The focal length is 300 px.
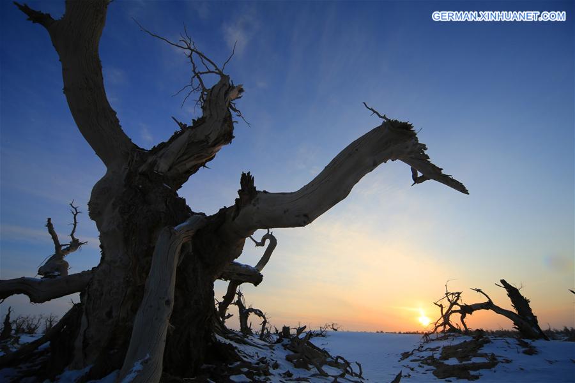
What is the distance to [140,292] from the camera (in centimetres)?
409

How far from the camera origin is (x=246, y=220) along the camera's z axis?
397cm

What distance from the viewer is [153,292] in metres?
2.94

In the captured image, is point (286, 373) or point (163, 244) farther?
point (286, 373)

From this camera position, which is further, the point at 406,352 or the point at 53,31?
the point at 406,352

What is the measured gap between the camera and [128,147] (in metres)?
5.09

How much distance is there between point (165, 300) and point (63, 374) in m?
2.14

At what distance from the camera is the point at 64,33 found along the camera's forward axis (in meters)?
4.65

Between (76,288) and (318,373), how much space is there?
431 cm

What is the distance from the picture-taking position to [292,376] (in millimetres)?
5062

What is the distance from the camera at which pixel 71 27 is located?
466 cm

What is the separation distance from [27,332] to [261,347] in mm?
7289

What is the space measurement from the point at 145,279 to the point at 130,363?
1.70 meters

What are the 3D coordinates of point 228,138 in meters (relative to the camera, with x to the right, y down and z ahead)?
(-1.07, -0.96, 5.48)

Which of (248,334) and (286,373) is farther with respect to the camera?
(248,334)

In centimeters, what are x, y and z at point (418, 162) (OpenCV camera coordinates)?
(148, -33, 342)

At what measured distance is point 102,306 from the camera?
4031 mm

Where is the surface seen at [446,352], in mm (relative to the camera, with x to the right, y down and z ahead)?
(4896, 4955, 9328)

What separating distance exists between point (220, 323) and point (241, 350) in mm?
1717

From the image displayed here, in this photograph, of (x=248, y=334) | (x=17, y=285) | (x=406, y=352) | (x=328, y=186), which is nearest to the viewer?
(x=328, y=186)

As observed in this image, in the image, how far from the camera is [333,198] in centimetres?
323

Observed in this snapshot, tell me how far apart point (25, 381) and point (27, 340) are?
369 centimetres

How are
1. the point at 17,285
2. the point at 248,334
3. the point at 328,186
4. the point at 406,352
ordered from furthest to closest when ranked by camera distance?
the point at 406,352
the point at 248,334
the point at 17,285
the point at 328,186
